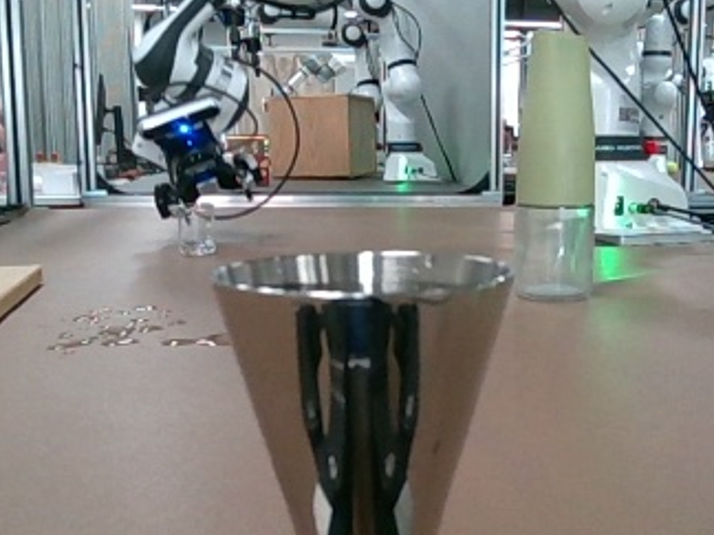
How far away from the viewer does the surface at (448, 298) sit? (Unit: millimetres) roughly 119 millimeters
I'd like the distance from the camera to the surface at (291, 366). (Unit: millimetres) roughly 121 millimeters
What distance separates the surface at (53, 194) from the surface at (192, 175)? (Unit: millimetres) roughly 1596 millimeters
